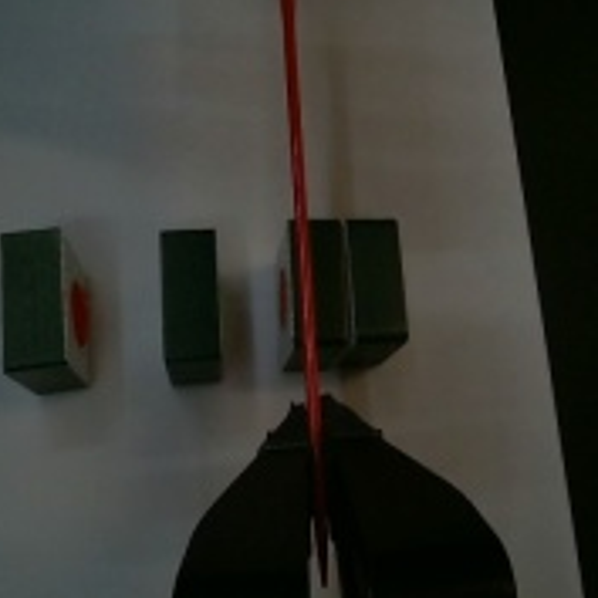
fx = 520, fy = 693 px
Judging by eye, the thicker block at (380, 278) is one hundred seventy-two millimetres from the camera.
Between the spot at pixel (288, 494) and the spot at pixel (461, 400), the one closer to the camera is the spot at pixel (288, 494).
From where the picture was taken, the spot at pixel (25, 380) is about one hundred seventy-one millimetres away.
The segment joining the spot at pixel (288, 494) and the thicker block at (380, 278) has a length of ninety millimetres.
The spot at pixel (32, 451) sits one hundred eighty-nine millimetres from the camera.
